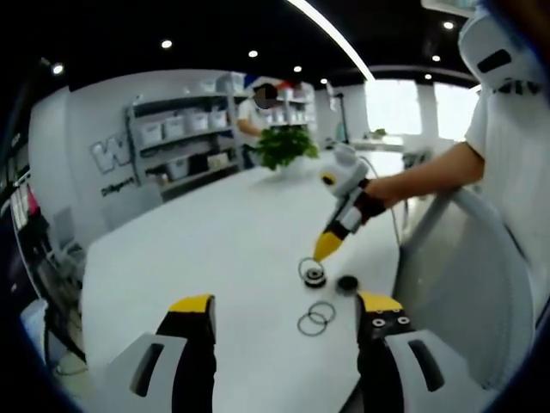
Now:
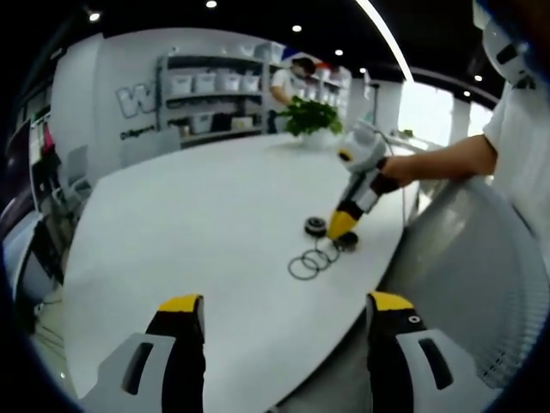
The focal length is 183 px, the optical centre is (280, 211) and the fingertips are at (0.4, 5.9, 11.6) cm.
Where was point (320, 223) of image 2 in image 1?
[319, 275]
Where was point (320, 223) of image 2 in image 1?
[319, 275]
